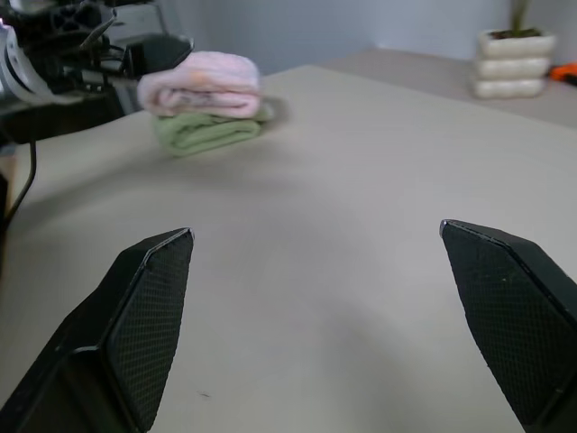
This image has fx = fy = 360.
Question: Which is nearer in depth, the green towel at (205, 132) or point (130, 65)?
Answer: Point (130, 65)

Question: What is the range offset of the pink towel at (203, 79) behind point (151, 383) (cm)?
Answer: 38 centimetres

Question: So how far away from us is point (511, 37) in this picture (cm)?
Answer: 48 centimetres

